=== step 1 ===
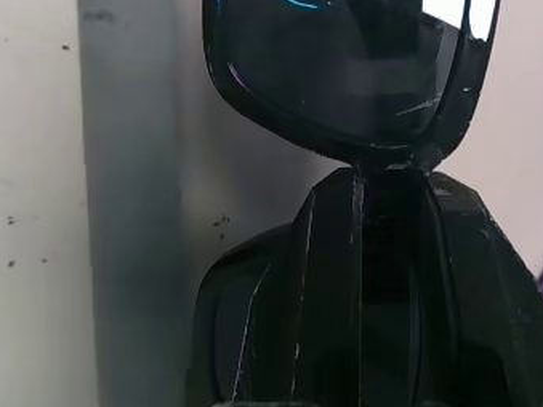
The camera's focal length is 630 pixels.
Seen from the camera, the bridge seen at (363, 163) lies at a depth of 4.6 inches.
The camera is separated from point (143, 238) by 6.4 inches.
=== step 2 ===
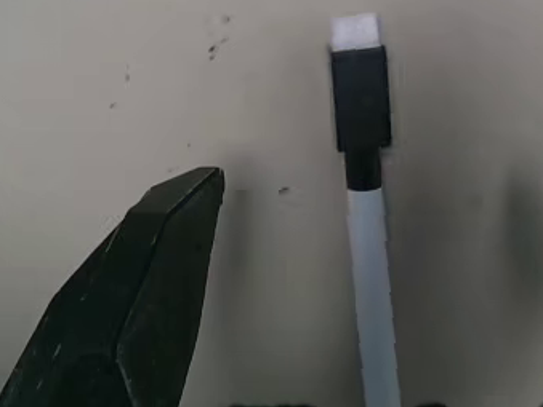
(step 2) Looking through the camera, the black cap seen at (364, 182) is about 6.0 inches away.
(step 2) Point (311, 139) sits 5.9 inches from the camera.
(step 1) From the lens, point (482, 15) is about 4.2 inches away.
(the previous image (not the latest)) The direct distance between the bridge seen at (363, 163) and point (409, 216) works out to 0.5 inches.
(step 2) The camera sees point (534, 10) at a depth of 5.5 inches.
